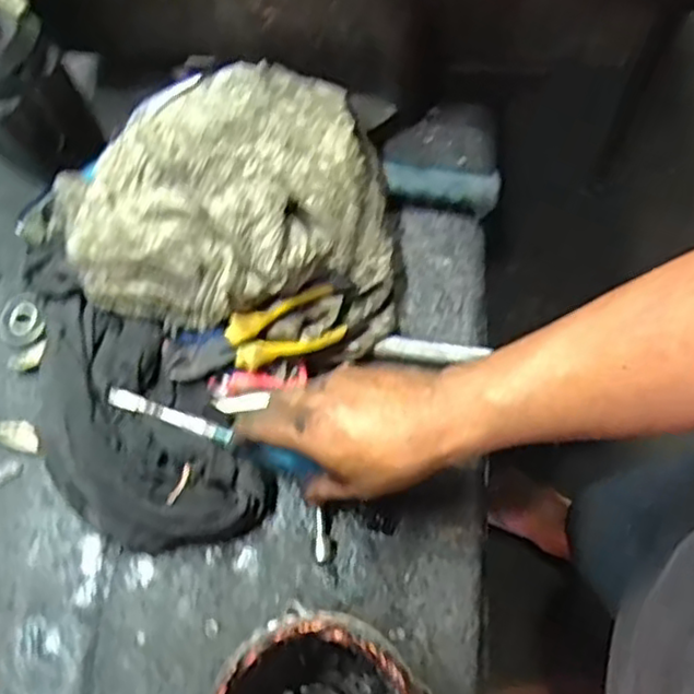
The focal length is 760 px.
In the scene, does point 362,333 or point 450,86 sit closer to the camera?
point 362,333

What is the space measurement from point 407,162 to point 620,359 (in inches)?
13.77

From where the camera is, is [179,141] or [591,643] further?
[591,643]

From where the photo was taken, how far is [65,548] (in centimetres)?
59.0

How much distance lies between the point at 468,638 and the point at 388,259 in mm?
305

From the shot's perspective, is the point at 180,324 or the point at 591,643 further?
the point at 591,643

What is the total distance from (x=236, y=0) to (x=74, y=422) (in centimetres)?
34.9

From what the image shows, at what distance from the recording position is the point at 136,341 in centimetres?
56.8

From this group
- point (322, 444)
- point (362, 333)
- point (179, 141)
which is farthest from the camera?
point (362, 333)

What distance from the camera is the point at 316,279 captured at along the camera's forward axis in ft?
1.954

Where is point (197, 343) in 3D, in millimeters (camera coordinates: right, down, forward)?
(-116, -3, 586)

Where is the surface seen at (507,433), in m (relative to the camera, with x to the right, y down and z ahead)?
(0.097, 0.052, 0.456)

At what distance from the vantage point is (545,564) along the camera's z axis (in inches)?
55.26

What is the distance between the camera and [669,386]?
40.4 centimetres

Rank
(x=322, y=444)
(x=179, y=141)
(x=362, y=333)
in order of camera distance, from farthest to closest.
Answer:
1. (x=362, y=333)
2. (x=179, y=141)
3. (x=322, y=444)

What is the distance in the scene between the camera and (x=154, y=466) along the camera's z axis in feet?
1.828

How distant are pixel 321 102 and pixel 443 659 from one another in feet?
1.465

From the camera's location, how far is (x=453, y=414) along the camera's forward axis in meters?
0.467

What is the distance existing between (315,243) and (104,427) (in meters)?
0.212

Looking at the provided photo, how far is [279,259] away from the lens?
0.561 meters

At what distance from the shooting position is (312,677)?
1.747 feet

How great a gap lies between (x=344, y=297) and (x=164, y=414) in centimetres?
17.2

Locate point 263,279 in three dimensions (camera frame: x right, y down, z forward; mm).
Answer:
(-62, -51, 569)
